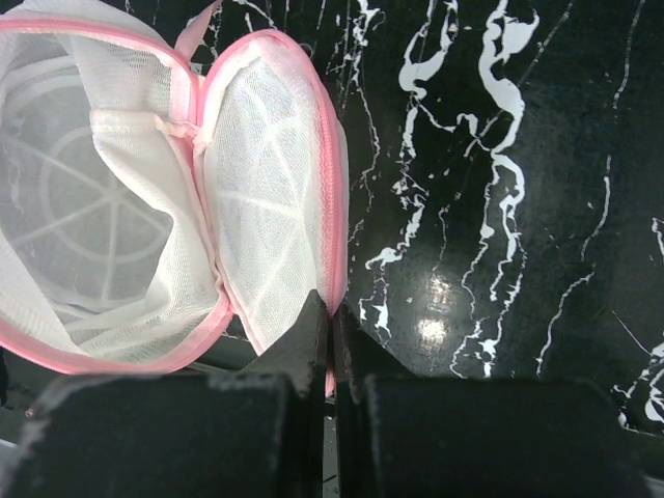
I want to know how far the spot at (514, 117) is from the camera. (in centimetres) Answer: 20.6
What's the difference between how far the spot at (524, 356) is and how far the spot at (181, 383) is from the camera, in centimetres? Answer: 20.4
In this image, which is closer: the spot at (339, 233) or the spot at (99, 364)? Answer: spot at (339, 233)
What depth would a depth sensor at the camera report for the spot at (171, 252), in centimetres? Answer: 20.6
